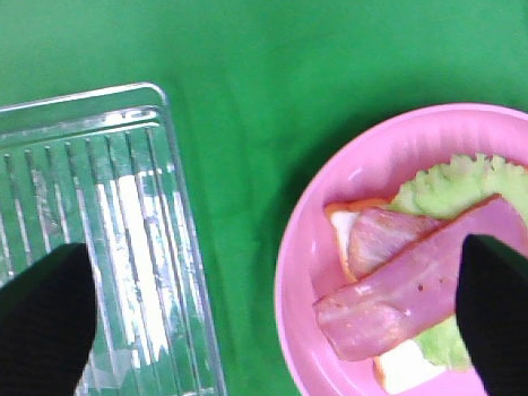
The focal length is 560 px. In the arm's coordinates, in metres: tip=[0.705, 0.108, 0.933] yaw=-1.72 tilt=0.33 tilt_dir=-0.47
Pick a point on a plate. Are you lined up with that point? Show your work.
Plate: at (417, 139)
Going straight down, the gripper lands at: (229, 166)
Error right in the image ≈ 0.107 m
Error up in the image ≈ 0.018 m
Image right, in the arm's axes = (cos(yaw), sin(yaw)) = (cos(-1.72), sin(-1.72)) = (-0.149, -0.989)
Image up, in the arm's axes = (-sin(yaw), cos(yaw)) = (0.989, -0.149)
Move = error right * image right + error up * image up = 0.107 * (-0.149, -0.989) + 0.018 * (0.989, -0.149) = (0.002, -0.109) m
Goal = tip + move = (0.705, 0.108) + (0.002, -0.109) = (0.707, -0.001) m
Distance to move = sqrt(0.002^2 + (-0.109)^2) = 0.109 m
Lined up (within 0.02 m)? 0.109 >= 0.02, so no
